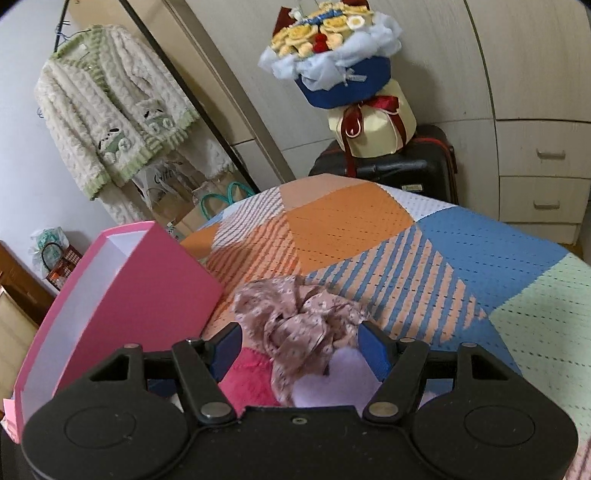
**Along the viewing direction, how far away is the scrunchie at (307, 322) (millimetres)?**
Roughly 158 millimetres.

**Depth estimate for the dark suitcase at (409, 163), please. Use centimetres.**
Approximately 55.6 centimetres.

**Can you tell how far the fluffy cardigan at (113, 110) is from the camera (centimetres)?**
It's 76.2 centimetres away.

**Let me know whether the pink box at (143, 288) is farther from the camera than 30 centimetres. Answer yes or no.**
no

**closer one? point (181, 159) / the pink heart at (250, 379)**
That's the pink heart at (250, 379).

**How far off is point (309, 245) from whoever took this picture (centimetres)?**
About 29.0 centimetres from the camera.

